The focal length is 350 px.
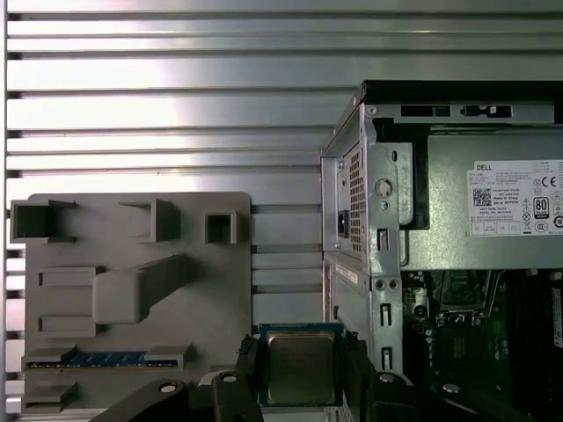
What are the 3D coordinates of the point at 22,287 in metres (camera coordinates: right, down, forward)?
(-0.257, 0.071, 0.340)

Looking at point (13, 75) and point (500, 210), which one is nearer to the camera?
point (500, 210)

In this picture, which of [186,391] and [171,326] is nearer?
[186,391]

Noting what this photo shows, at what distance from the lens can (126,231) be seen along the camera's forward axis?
1.108 feet

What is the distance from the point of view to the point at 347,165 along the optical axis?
29.4 centimetres

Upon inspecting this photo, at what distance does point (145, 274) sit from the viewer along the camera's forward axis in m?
0.21

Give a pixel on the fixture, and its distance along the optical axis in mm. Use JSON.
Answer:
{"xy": [133, 291], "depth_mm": 199}

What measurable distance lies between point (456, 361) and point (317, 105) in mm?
286

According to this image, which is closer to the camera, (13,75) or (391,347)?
(391,347)

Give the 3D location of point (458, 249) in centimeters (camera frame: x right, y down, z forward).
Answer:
(9.9, 1.9, 19.3)

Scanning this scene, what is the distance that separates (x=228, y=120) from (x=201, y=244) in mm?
127

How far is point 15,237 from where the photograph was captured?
29.7 cm

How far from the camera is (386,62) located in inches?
14.03

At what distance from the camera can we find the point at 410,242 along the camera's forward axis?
0.629 ft

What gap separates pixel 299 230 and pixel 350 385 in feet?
0.73

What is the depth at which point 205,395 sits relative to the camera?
104 mm

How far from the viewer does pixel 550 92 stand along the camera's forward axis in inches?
7.24

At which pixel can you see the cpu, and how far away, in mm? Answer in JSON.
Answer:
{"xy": [301, 364], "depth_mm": 148}

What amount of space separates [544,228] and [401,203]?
0.290 ft
